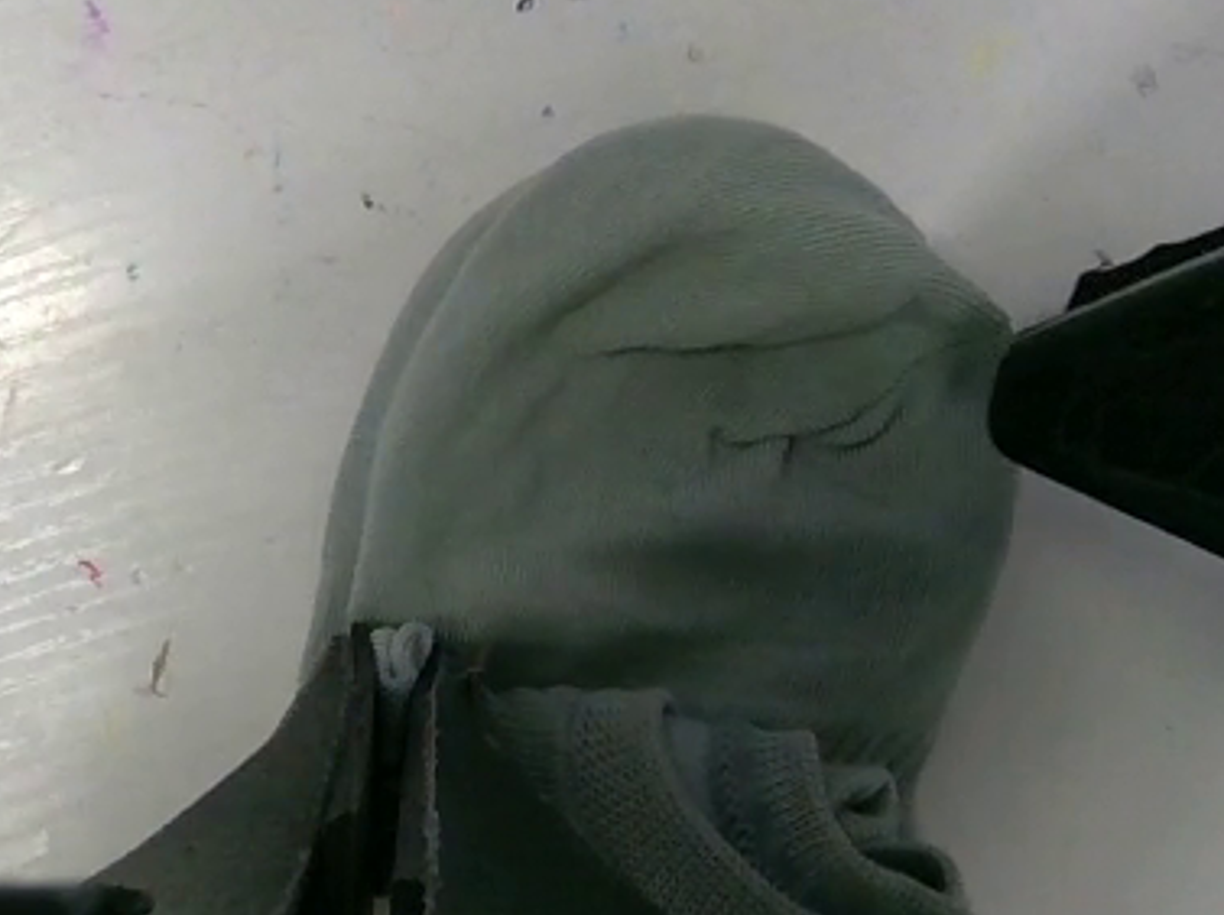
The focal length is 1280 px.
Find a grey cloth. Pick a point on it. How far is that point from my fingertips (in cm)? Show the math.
Where the fingertips would meet: at (408, 672), depth ≈ 14.9 cm
Grey cloth: at (670, 465), depth ≈ 15.1 cm
Forward = object depth - fingertip depth = 15.1 - 14.9 = 0.2 cm
Right of the fingertips ≈ 3.1 cm
Down from the fingertips ≈ -2.4 cm
Straight-line distance = √(forward² + right² + down²) = √(0.2² + 3.1² + (-2.4)²) = 3.9 cm
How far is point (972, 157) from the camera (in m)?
0.16
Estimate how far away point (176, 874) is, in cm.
8.0
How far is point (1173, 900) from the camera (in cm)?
17.5
